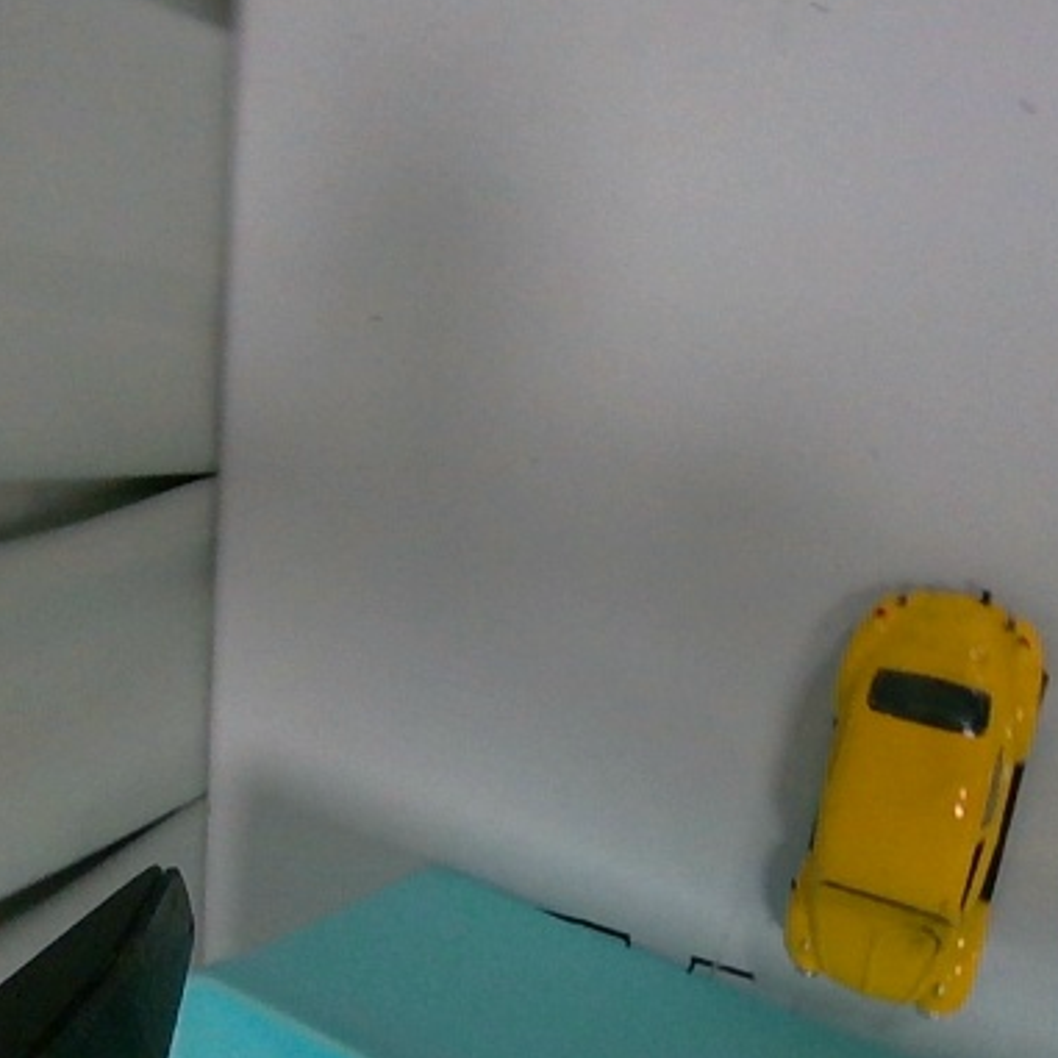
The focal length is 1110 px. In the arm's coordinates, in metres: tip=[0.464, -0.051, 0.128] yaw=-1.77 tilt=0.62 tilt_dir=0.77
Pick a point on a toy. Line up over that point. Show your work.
Toy: pixel (920, 798)
Where the gripper would land: (935, 616)
Gap right in the picture ≈ 0.003 m
Gap up in the picture ≈ -0.037 m
Picture right, in the arm's axes = (cos(yaw), sin(yaw)) = (cos(-1.77), sin(-1.77)) = (-0.198, -0.980)
Picture up, in the arm's axes = (-sin(yaw), cos(yaw)) = (0.980, -0.198)
Move = gap right × picture right + gap up × picture up = 0.003 × (-0.198, -0.980) + (-0.037) × (0.980, -0.198) = (-0.037, 0.004) m
Target = tip + move = (0.464, -0.051) + (-0.037, 0.004) = (0.427, -0.047) m
Distance to move = √((-0.037)² + 0.004²) = 0.037 m
Lined up to begin with (within 0.02 m)? 0.037 ≥ 0.02, so no
